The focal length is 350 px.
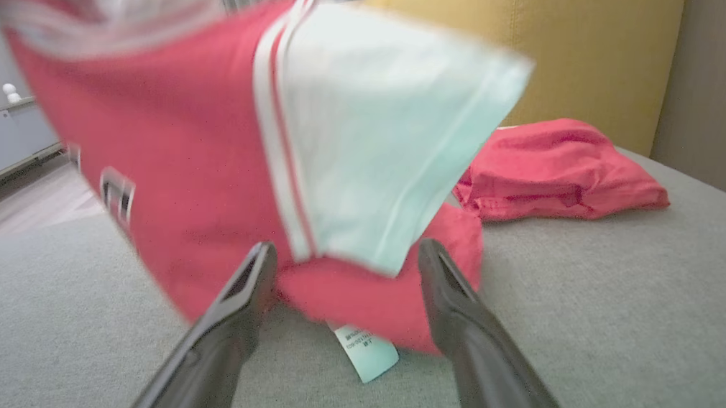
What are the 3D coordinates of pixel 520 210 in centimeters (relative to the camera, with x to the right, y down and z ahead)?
(12.6, 0.6, 29.2)

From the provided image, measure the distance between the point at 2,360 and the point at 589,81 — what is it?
79.7 cm

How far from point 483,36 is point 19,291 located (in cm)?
72.5

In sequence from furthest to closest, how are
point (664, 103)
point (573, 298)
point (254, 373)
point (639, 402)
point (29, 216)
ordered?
point (29, 216) > point (664, 103) > point (573, 298) > point (254, 373) > point (639, 402)

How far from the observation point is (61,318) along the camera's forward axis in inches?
10.23

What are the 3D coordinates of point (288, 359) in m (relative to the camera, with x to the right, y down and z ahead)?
(-0.044, 0.093, 0.205)

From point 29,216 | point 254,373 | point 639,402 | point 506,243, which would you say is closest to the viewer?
point 639,402

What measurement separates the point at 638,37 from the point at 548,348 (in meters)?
0.61

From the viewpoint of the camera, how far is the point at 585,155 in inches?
12.97

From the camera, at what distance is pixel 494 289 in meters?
0.23

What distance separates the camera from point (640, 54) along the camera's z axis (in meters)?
0.59

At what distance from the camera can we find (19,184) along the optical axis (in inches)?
85.45

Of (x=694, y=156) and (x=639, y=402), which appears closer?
(x=639, y=402)

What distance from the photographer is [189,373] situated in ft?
0.21

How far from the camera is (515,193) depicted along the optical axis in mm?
292

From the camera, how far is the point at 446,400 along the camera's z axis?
0.573 ft

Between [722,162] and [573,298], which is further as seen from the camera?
[722,162]

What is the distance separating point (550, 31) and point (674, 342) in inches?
20.32

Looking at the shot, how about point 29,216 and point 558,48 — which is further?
point 29,216

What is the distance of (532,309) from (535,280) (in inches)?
1.03

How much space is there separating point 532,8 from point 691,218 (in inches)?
15.95

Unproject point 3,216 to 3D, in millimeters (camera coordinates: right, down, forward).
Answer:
(-1862, 60, 1678)

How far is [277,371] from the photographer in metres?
0.20
